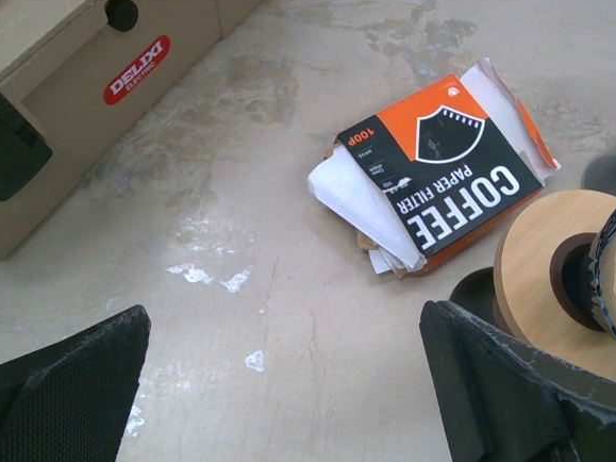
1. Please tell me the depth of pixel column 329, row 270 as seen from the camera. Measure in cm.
Around 40.8 cm
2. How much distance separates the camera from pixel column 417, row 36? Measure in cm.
Around 49.5 cm
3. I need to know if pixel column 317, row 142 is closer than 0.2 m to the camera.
Nope
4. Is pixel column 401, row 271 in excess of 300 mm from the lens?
Yep
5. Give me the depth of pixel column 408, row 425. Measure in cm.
Around 37.1 cm
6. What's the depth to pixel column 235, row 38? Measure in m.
Around 0.481 m
